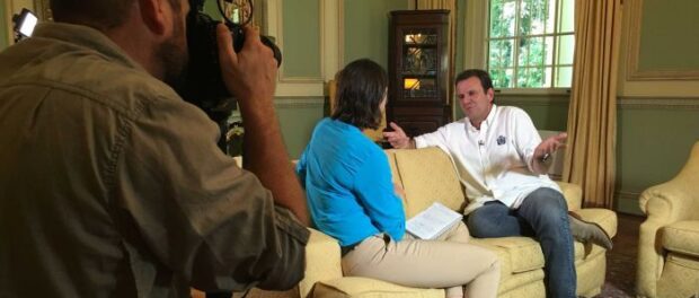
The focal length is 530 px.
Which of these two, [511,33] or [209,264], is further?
[511,33]

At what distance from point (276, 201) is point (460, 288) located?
4.15 feet

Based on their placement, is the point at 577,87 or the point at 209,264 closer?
the point at 209,264

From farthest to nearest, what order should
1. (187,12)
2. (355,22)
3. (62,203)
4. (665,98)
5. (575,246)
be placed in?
(355,22), (665,98), (575,246), (187,12), (62,203)

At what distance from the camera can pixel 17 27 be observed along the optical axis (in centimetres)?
179

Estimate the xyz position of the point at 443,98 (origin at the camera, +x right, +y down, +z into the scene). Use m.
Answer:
(0.85, -0.45, 4.80)

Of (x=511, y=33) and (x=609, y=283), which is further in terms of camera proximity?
(x=511, y=33)

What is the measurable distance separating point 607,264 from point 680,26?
78.5 inches

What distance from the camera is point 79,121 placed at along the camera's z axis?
514mm

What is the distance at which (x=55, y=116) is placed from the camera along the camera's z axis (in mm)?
518

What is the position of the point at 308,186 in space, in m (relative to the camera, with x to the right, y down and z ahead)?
(-0.14, 0.13, 1.85)

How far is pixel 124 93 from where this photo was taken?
0.53 meters

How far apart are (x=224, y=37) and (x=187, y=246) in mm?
272

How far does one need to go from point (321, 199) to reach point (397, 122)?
10.4 ft

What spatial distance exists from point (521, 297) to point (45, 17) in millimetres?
3177

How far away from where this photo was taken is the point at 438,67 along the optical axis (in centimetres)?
478

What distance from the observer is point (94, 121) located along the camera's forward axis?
514 mm

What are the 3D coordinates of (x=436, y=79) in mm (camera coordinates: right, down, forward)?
(786, -624, 4789)

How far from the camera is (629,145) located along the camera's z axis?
13.8 feet

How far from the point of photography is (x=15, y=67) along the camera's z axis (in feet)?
1.91

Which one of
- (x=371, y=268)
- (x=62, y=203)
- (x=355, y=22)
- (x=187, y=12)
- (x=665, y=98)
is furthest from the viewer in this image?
(x=355, y=22)

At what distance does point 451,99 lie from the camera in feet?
16.7

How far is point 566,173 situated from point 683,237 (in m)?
2.17
